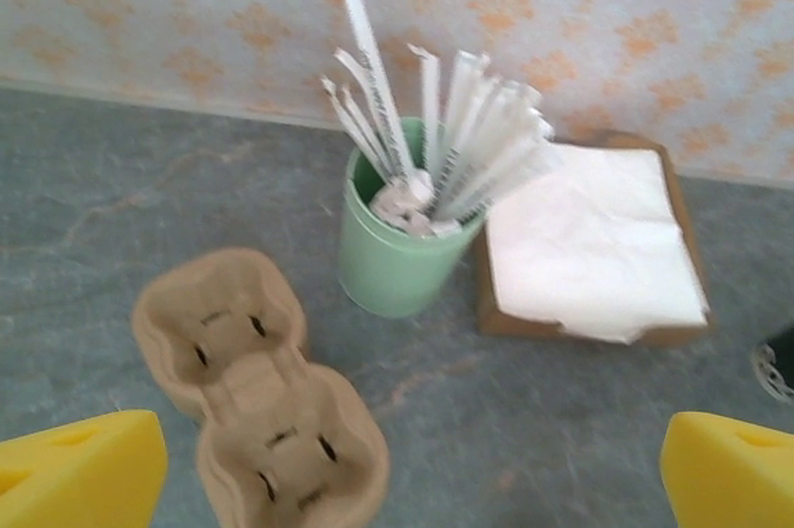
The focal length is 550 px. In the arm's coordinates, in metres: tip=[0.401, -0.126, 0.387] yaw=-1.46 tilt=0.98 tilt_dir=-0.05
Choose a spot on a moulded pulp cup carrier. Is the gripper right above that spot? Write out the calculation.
Moulded pulp cup carrier: at (260, 401)
Going straight down, the gripper lands at: (318, 507)
Offset right in the image ≈ -0.041 m
Offset up in the image ≈ 0.062 m
Image right, in the arm's axes = (cos(yaw), sin(yaw)) = (cos(-1.46), sin(-1.46)) = (0.111, -0.994)
Image up, in the arm's axes = (-sin(yaw), cos(yaw)) = (0.994, 0.111)
Move = offset right × image right + offset up × image up = -0.041 × (0.111, -0.994) + 0.062 × (0.994, 0.111) = (0.057, 0.048) m
New position = tip + move = (0.401, -0.126) + (0.057, 0.048) = (0.458, -0.078) m
Length of the move = √(0.057² + 0.048²) = 0.075 m
Lined up (within 0.02 m)? 0.075 ≥ 0.02, so no
